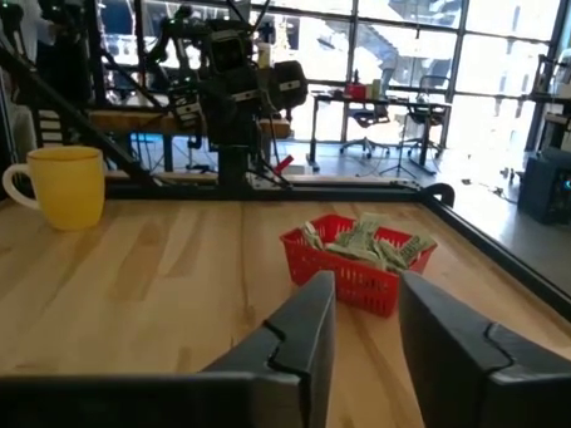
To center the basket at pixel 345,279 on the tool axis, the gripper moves 0.1 in to the left and 5.8 in down.
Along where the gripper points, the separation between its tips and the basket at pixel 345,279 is 11.1 in.
